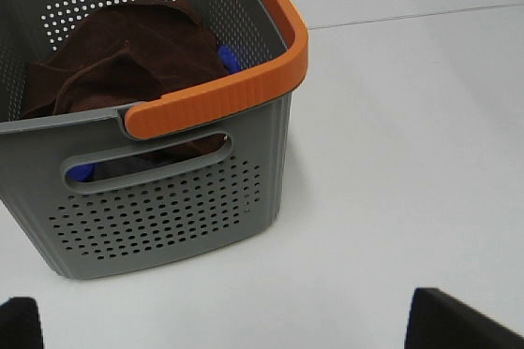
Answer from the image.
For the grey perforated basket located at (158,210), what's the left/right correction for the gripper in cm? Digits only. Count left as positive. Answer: 4.7
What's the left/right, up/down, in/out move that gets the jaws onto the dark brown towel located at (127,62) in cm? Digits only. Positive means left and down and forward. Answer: 8.9, -4.1, 38.2
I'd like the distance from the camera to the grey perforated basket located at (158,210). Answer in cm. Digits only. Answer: 37.1
